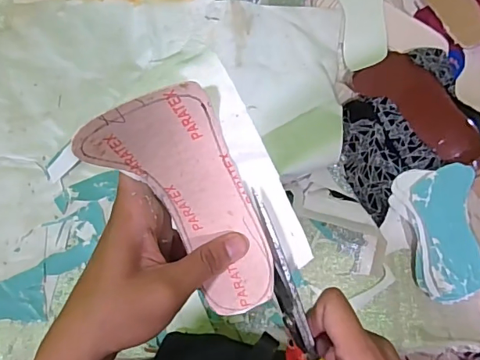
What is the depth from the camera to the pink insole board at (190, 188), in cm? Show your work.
Opposite edges: (137, 97), (225, 316)
True size parallel to the image plane ≈ 13.7 cm
Apparent size = √((225 - 137)² + (316 - 97)²) = 236 px
Focal length ≈ 460 px
Depth = focal length · true size / apparent size = 460 · 13.7 / 236 = 26.7 cm
